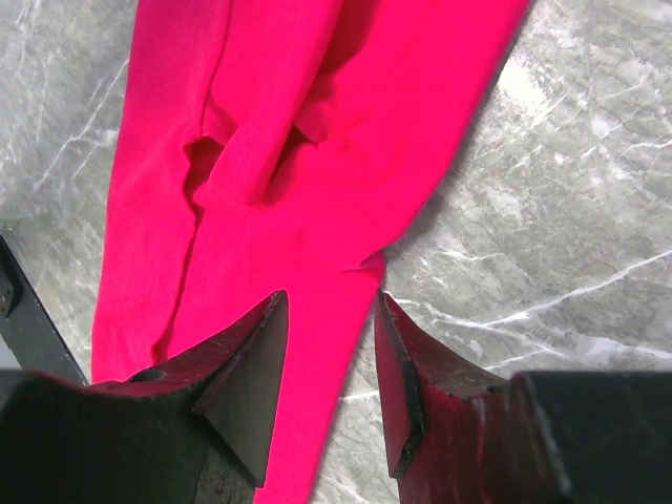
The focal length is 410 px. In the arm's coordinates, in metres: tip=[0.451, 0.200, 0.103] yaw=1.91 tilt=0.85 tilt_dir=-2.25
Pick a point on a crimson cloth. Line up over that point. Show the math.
Crimson cloth: at (314, 137)
Going straight down, the gripper lands at: (418, 259)
Offset right in the image ≈ -0.050 m
Offset up in the image ≈ 0.064 m
Image right, in the arm's axes = (cos(yaw), sin(yaw)) = (cos(1.91), sin(1.91)) = (-0.333, 0.943)
Image up, in the arm's axes = (-sin(yaw), cos(yaw)) = (-0.943, -0.333)
Move = offset right · image right + offset up · image up = -0.050 · (-0.333, 0.943) + 0.064 · (-0.943, -0.333) = (-0.044, -0.068) m
New position = tip + move = (0.451, 0.200) + (-0.044, -0.068) = (0.407, 0.132) m
Distance to move = √((-0.044)² + (-0.068)²) = 0.081 m
Lined up to begin with (within 0.02 m)? 0.081 ≥ 0.02, so no
